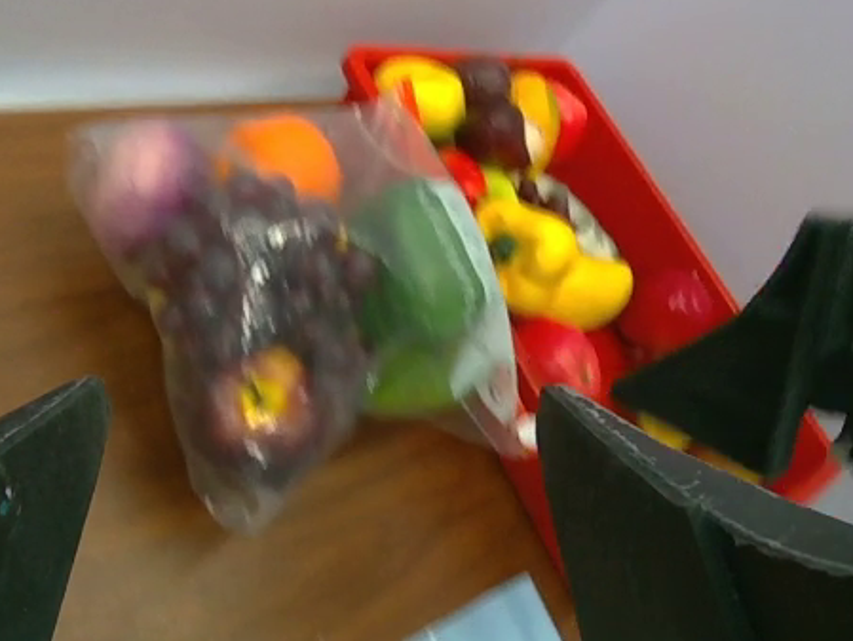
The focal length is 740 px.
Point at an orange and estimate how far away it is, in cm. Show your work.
Location: (282, 143)
Endpoints: (230, 135), (338, 165)
Size in pixels = √((338 − 230)² + (165 − 135)²) = 112 px
Actual size ≈ 6.1 cm
Depth = focal length × actual size / size in pixels = 740 × 6.1 / 112 = 40.3 cm
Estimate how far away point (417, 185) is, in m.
0.403
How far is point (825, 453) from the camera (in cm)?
58.2
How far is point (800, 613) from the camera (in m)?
0.062
